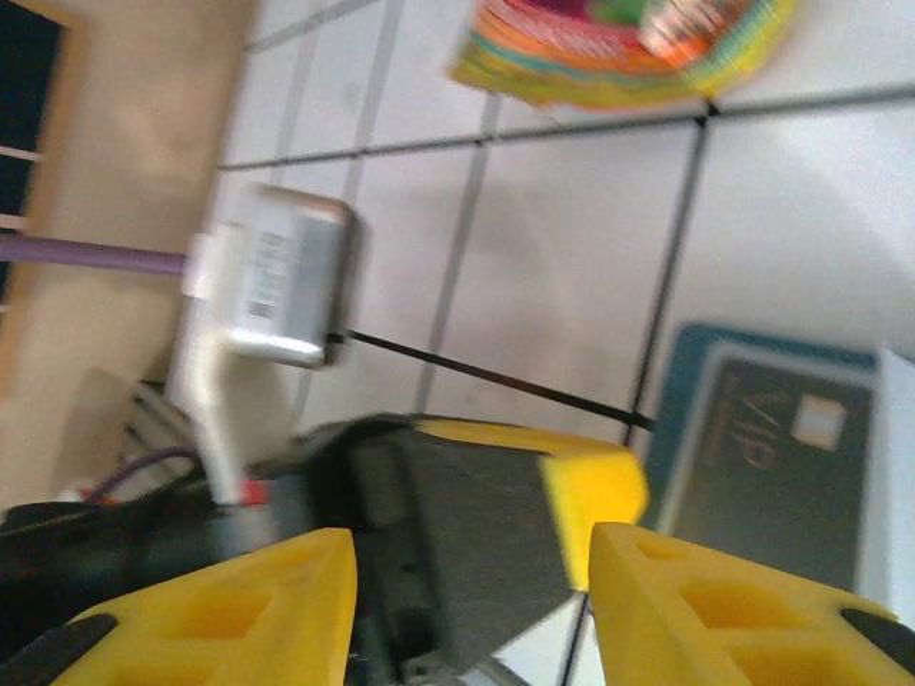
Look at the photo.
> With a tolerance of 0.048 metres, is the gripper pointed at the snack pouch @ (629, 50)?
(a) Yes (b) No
b
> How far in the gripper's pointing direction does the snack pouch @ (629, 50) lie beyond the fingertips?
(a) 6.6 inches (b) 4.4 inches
b
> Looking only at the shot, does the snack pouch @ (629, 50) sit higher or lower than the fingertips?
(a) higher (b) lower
a
